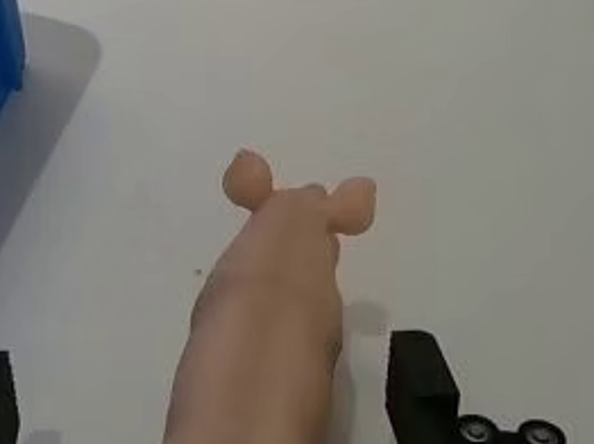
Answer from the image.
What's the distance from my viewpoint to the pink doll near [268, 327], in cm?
Its depth is about 15.7 cm.

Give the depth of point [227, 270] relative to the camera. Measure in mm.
Roughly 167 mm from the viewpoint.

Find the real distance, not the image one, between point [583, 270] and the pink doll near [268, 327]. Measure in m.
Just about 0.101 m.

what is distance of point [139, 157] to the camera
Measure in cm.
Somewhere near 23.8 cm.

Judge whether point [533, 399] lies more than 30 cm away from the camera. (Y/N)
N

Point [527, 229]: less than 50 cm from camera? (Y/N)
Y

